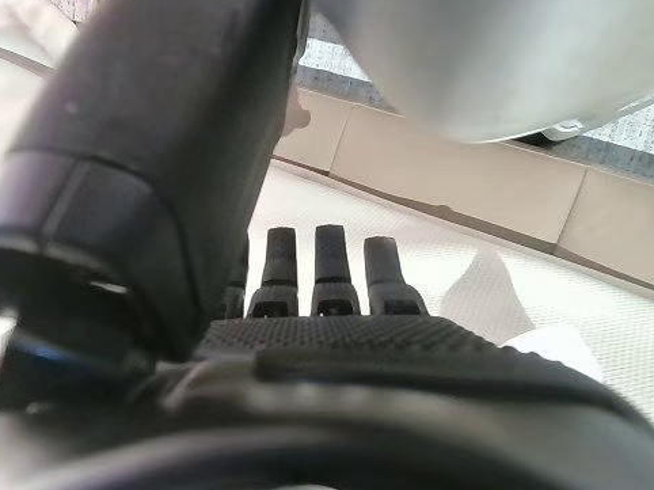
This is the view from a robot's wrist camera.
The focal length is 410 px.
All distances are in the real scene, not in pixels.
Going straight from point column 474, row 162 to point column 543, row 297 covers 14.9 centimeters.
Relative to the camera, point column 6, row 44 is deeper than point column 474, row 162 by 6.6 centimeters.
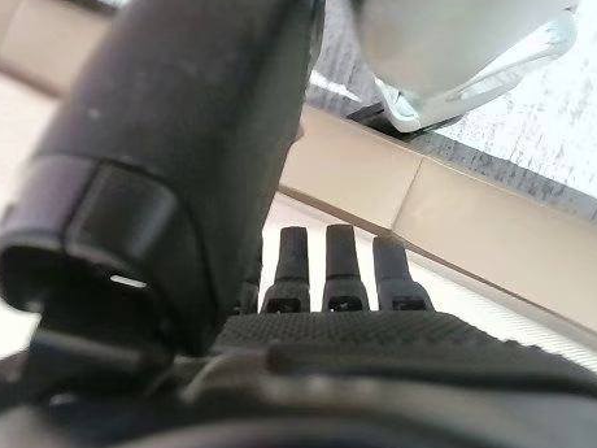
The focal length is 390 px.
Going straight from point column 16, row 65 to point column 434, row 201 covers 42.3 centimeters.
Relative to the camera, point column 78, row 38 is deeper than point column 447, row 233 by 5.5 centimeters.
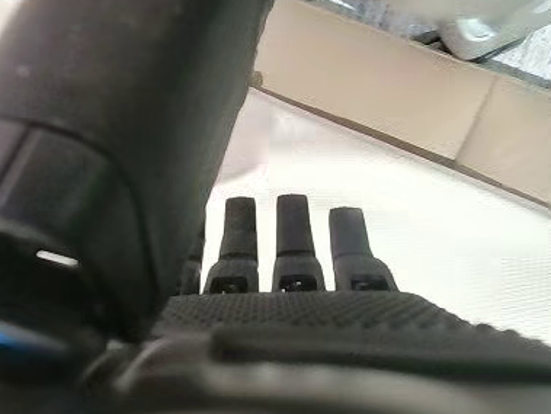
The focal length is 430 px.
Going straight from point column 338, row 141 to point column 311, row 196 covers 5.8 centimeters.
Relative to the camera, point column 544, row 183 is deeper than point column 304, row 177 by 8.2 centimeters.
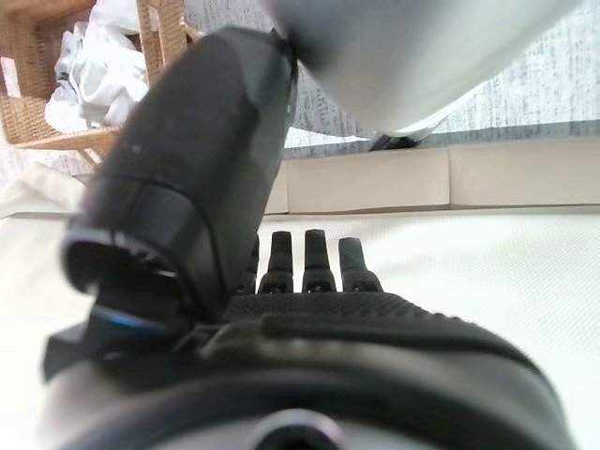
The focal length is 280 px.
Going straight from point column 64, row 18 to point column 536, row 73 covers 92.0 centimeters.
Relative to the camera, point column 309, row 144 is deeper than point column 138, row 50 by 11.6 centimeters.
